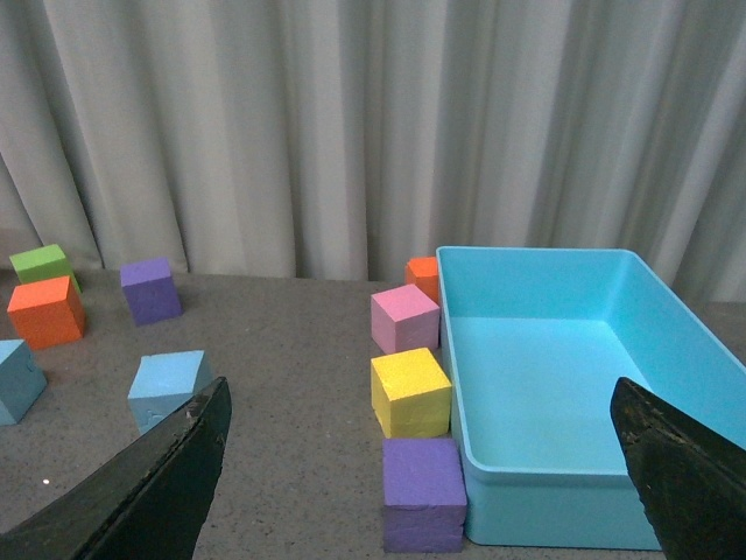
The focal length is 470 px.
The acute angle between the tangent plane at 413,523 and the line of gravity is 0°.
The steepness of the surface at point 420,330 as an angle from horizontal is 90°.
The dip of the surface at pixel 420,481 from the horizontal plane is 1°.
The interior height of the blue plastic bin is 9.5 cm.
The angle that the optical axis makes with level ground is 30°.
